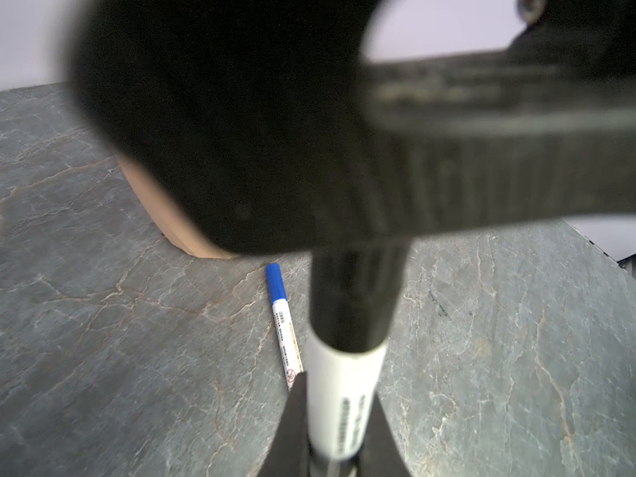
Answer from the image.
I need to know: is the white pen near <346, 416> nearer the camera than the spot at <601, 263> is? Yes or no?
yes
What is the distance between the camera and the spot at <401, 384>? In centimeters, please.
about 23.9 centimeters
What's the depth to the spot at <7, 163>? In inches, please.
about 9.6 inches
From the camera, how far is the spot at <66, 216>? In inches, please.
about 9.2 inches
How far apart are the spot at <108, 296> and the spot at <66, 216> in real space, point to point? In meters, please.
about 0.081 meters
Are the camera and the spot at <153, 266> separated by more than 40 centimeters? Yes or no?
no
